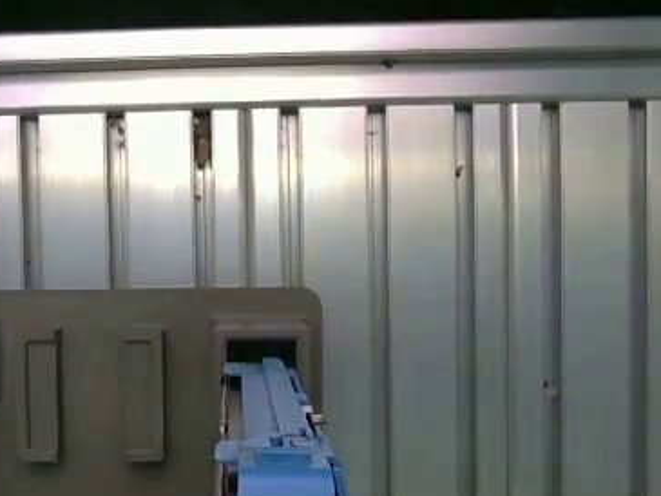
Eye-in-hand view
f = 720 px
Are the camera and the spot at pixel (430,299) separated by more than 30 inches? Answer yes or no.

no

More than 20 inches between the camera and the spot at pixel (312,257)? Answer yes or no.

no

Could you estimate how far the spot at pixel (203,31) is from the camera?

approximately 12.8 inches

